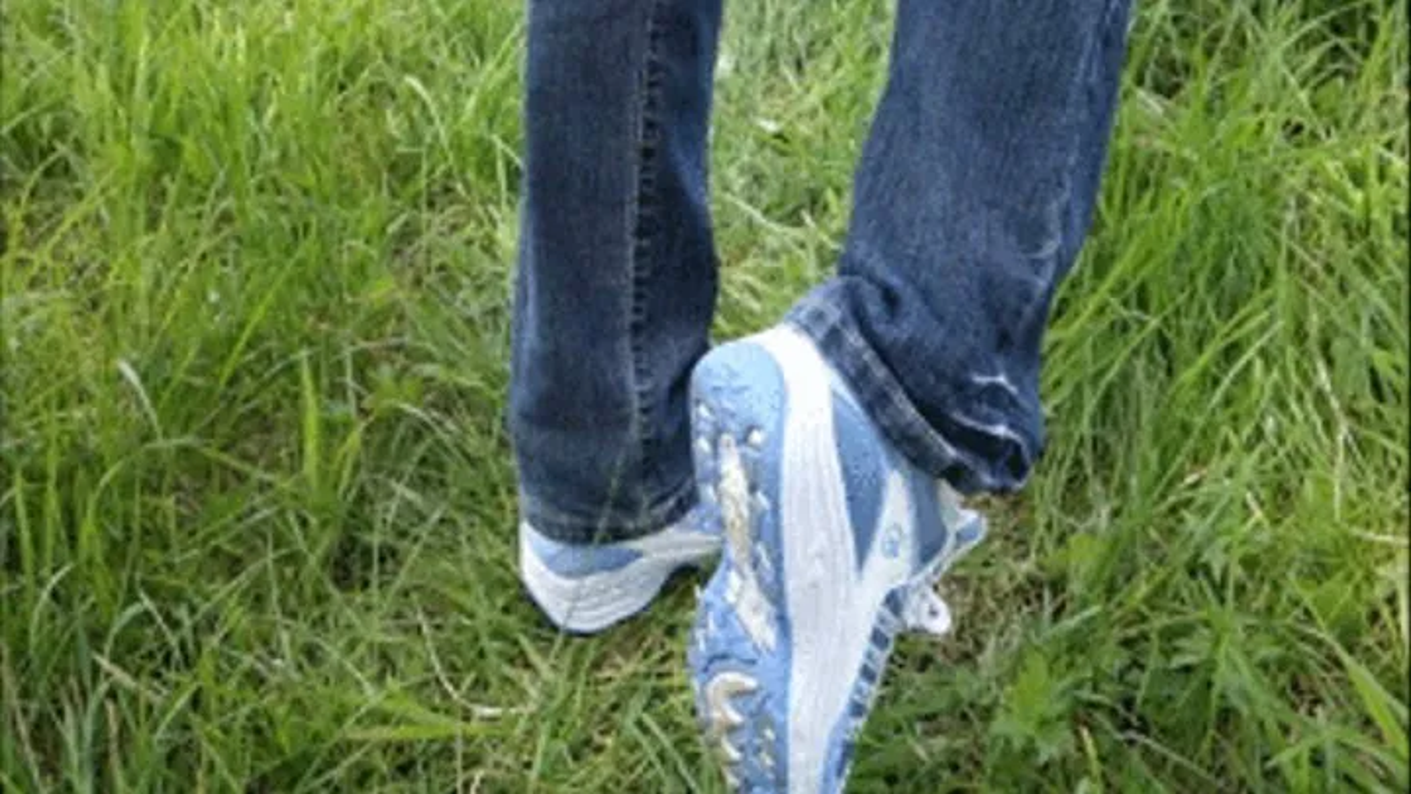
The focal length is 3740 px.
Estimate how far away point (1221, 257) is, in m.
2.899
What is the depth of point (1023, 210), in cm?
226.3
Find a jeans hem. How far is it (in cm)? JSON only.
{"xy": [892, 402], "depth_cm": 231.5}
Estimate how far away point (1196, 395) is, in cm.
281.6
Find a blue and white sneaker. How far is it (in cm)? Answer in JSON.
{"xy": [608, 571], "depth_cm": 277.5}
